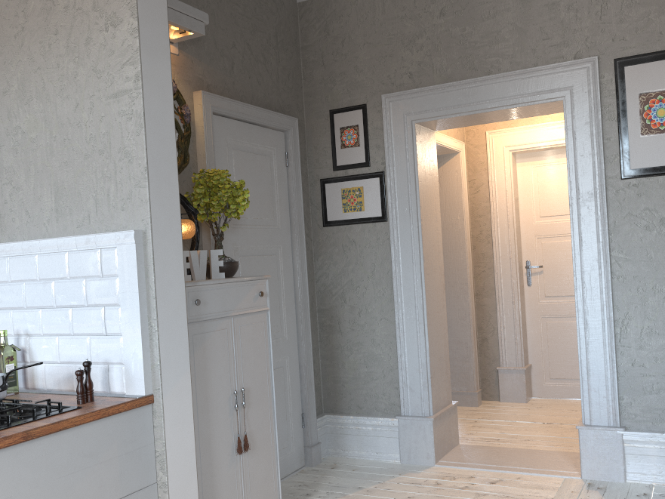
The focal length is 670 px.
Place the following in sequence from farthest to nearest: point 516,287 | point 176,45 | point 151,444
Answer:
1. point 516,287
2. point 176,45
3. point 151,444

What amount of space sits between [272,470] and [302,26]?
295 centimetres

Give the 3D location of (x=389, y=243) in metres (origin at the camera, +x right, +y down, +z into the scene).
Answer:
(0.38, -0.04, 4.37)

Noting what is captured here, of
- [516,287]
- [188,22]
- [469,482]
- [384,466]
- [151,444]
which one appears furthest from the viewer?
[516,287]

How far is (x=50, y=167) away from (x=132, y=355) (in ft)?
3.05

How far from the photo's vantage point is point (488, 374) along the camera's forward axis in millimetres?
5887

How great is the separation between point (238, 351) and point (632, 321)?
217cm

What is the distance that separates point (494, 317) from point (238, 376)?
3242 mm

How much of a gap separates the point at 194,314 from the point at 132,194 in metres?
0.58

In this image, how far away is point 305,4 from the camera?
466 centimetres

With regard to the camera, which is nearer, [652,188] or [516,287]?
[652,188]

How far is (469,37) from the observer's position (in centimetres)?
408

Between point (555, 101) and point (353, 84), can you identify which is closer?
point (555, 101)

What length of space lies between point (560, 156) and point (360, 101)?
7.21ft

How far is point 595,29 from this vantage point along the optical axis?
371 centimetres

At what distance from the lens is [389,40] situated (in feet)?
14.3

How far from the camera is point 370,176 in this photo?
4428 millimetres

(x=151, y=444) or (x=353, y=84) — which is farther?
(x=353, y=84)

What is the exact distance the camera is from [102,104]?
2844mm

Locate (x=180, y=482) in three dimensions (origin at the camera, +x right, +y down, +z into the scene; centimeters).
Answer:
(-62, 96, 277)

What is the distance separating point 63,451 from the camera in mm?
2371

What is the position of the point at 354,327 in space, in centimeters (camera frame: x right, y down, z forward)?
(15, 53, 451)

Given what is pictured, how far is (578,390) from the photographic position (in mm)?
5663
